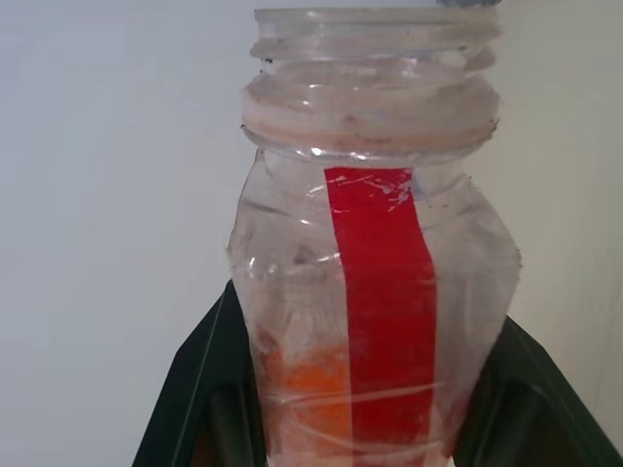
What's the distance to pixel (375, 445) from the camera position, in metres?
0.066
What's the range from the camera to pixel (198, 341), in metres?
0.068
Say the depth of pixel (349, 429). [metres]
0.064
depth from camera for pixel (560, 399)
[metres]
0.060
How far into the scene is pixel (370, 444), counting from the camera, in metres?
0.066
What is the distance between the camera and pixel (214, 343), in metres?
0.068
